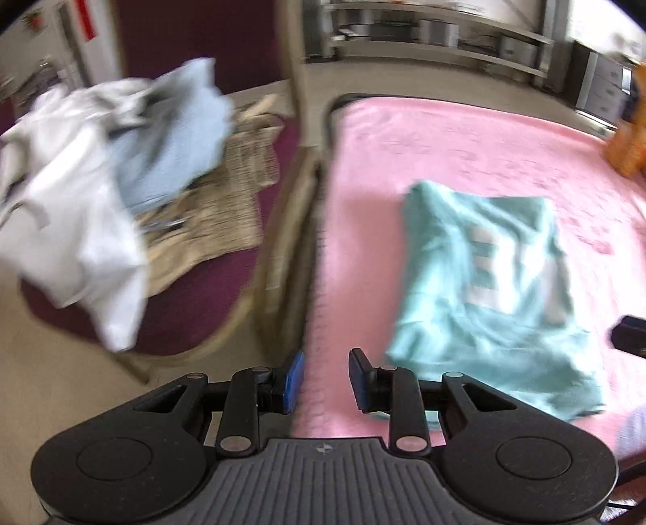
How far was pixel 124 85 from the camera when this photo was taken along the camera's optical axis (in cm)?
20.9

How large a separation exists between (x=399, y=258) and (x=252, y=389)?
0.213 m

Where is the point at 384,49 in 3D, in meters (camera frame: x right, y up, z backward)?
(0.427, 1.702, -1.648)

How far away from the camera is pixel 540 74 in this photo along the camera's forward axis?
1.345m

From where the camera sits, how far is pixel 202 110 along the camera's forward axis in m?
0.191

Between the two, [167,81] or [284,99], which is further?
[284,99]

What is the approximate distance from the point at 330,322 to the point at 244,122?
0.656 feet

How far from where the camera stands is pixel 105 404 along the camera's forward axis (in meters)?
0.563

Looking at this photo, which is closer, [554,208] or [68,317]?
[68,317]

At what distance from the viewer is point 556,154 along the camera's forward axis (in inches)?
14.16

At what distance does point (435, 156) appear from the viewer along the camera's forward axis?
1.186 ft

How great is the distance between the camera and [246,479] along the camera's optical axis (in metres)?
0.048

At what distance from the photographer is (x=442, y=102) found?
0.444 meters

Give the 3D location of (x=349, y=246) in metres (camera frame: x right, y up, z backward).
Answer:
(0.023, 0.036, -0.284)

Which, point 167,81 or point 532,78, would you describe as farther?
point 532,78

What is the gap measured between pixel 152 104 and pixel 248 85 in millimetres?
207

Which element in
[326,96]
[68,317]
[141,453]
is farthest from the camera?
[326,96]

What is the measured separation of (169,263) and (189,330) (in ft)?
0.172

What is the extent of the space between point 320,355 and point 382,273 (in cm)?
9.3

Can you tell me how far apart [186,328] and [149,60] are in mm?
479

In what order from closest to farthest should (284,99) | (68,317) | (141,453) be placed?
(141,453) → (68,317) → (284,99)

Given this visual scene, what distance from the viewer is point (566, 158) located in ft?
1.153

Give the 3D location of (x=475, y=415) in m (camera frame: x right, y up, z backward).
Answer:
(0.038, -0.033, -0.064)
